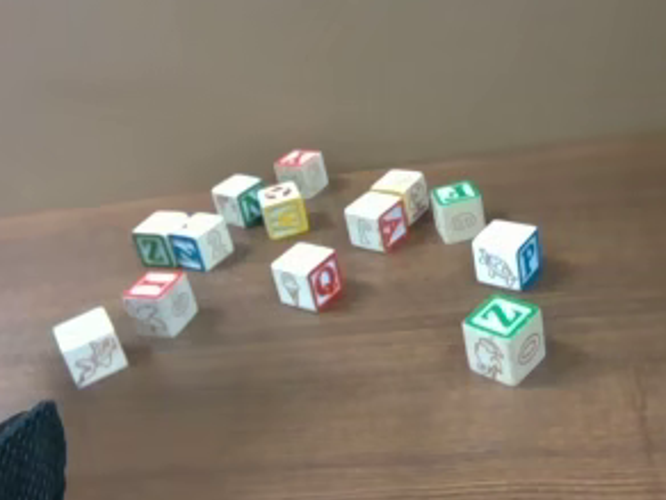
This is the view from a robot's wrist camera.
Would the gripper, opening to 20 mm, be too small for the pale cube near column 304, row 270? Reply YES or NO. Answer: YES
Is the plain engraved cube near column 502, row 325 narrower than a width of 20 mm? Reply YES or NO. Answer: NO
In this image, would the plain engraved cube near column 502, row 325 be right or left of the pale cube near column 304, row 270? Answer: right
